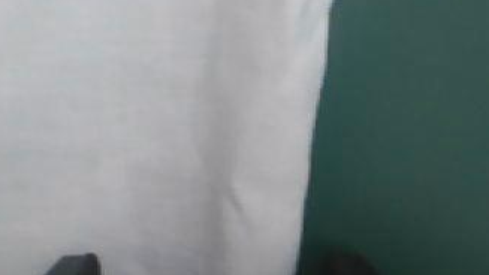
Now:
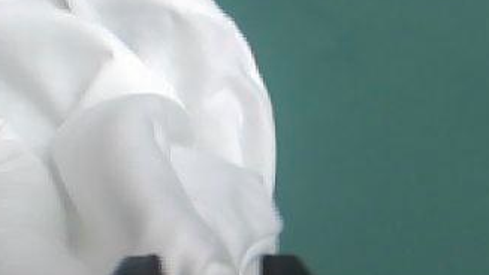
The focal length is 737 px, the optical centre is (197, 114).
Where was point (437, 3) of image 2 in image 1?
out of view
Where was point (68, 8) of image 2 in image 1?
out of view
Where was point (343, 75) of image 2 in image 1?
out of view
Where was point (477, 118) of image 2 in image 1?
out of view
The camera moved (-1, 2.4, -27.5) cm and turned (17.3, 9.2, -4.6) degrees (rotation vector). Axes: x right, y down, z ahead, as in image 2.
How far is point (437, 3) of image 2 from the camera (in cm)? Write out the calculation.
In image 1: out of view, so can't triangulate
Depth ≈ 43.6 cm
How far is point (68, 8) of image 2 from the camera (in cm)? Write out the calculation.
In image 1: out of view, so can't triangulate
Depth ≈ 41.3 cm
